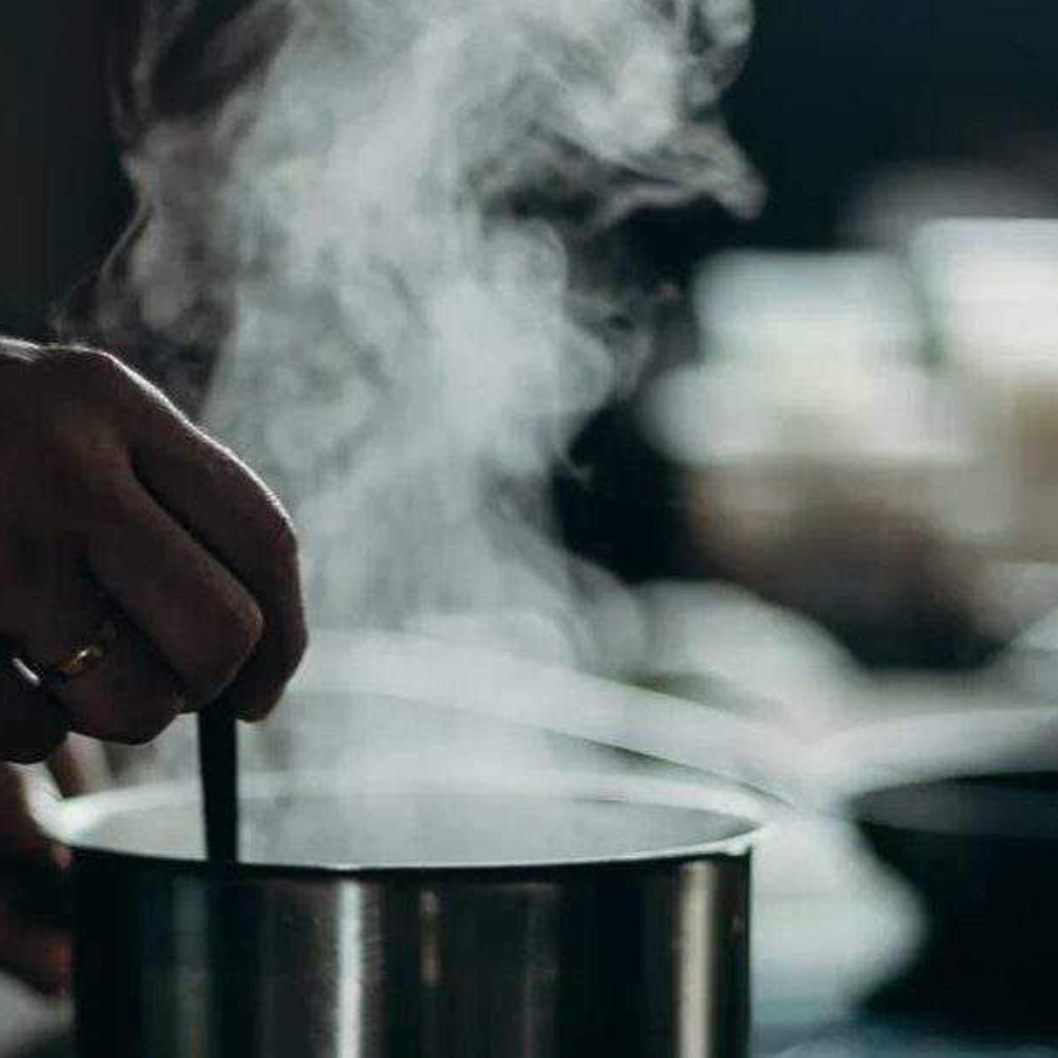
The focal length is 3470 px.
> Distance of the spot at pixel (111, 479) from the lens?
The depth is 86.4 centimeters.
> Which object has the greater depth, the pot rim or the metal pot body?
It's the pot rim.
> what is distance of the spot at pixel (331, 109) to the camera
Depth: 122.3 centimeters.
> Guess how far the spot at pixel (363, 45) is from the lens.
That's 122.5 centimeters.
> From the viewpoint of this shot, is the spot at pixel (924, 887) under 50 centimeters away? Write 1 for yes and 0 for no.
0
